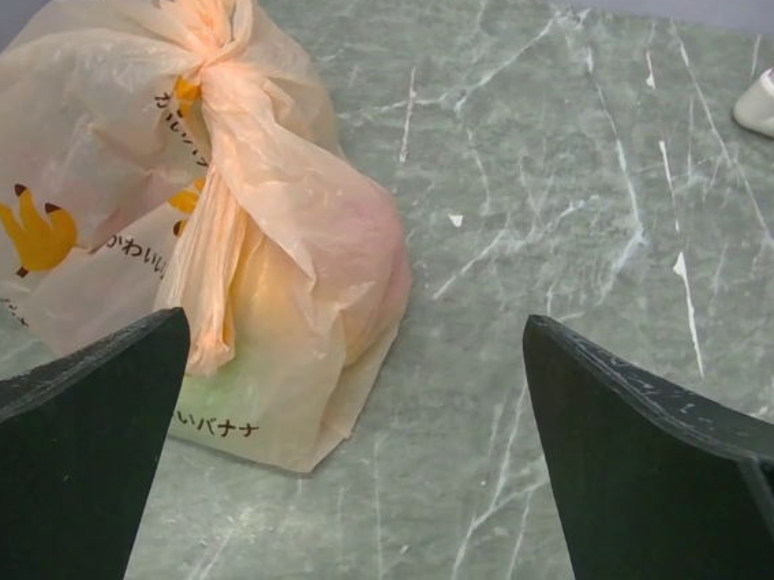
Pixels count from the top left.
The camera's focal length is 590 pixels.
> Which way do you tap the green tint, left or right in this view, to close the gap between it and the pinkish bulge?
right
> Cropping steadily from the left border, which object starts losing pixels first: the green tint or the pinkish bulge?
the green tint
